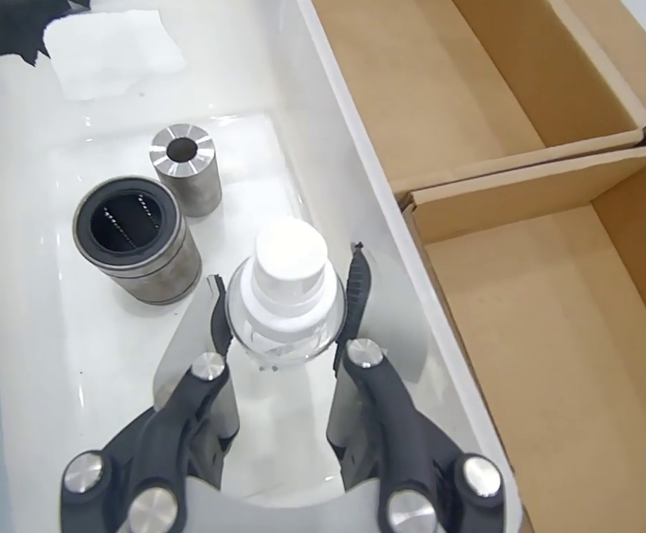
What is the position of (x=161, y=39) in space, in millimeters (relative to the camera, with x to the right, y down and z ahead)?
(-98, -137, 201)

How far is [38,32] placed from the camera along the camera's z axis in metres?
0.171

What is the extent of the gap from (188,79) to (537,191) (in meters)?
0.248

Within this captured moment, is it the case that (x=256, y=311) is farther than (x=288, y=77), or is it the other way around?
(x=288, y=77)

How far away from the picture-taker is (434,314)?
5.57 inches

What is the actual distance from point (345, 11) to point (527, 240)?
0.269m

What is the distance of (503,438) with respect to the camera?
22.2cm

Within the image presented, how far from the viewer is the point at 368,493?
0.061 m

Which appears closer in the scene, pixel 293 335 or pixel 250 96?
pixel 293 335

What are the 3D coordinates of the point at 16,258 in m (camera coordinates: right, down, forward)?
(-0.190, -0.005, 0.195)

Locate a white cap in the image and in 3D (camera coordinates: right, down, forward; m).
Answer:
(288,293), at (-0.010, 0.007, 0.087)

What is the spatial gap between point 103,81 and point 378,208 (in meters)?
0.197

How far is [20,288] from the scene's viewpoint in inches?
7.61

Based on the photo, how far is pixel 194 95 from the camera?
0.811 feet

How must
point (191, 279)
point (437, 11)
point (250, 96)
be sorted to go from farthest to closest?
point (437, 11) → point (250, 96) → point (191, 279)

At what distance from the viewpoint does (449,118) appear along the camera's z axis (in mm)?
308

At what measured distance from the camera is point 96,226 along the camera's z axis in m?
0.162

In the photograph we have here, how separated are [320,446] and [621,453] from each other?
0.693ft
